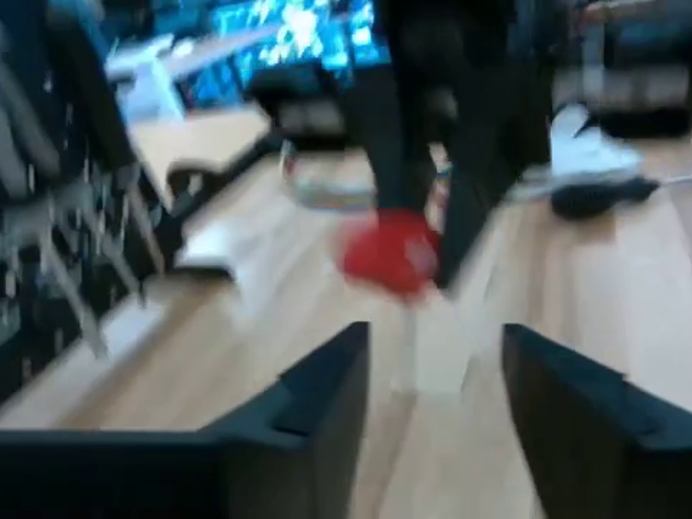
- Would lining up on the black-handled screwdriver at pixel <584, 201> mean heading right? Yes or no?
= Yes
- What is the remaining forward travel for the fingers to reach the black peg board at pixel <5, 329> (centimeters)? Just the number.
= 16.3
- What's the approach distance from the fingertips to the black-handled screwdriver at pixel <584, 201> (centimeters)? Just the number.
= 27.8
- Left or right of the gripper: the black peg board at pixel <5, 329>?
= left
